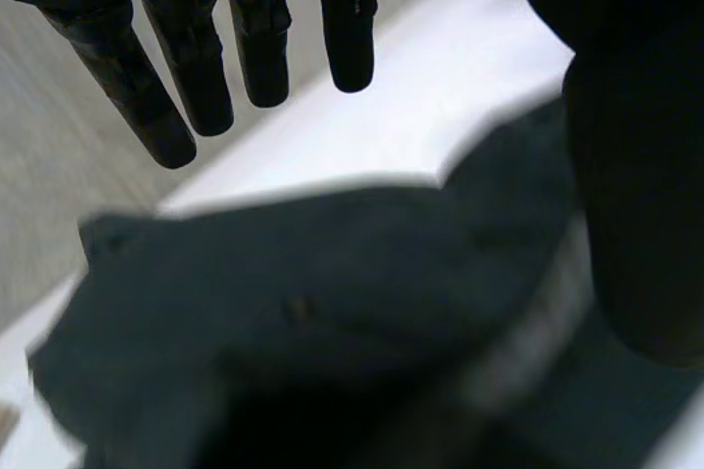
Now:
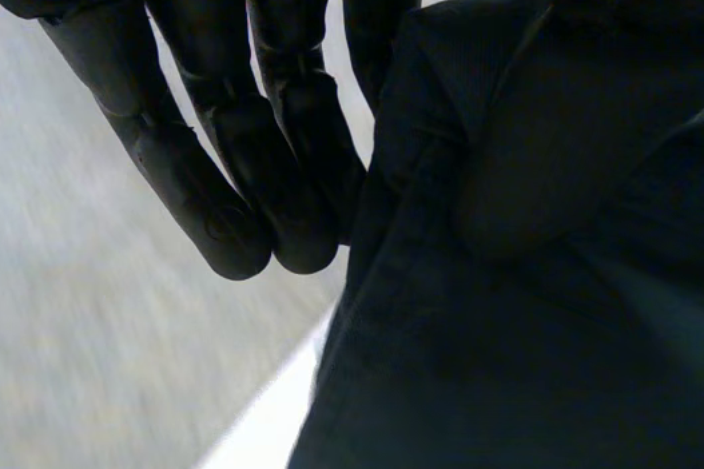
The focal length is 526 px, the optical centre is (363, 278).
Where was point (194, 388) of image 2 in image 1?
[8, 253]
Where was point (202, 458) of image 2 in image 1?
[12, 319]
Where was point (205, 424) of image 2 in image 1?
[17, 288]
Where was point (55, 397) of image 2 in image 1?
out of view
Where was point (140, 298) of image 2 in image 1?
out of view
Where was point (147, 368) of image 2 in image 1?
out of view
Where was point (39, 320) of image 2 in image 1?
out of view
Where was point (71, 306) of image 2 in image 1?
out of view
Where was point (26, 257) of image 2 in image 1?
out of view
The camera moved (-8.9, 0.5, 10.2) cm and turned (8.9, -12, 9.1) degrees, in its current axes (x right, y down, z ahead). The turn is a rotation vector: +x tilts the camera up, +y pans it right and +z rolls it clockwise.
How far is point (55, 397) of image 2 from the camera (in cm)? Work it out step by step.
Match in image 1: out of view, so can't triangulate
Depth: about 52.4 cm
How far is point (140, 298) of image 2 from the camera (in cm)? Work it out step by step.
Match in image 1: out of view, so can't triangulate
Depth: about 56.9 cm
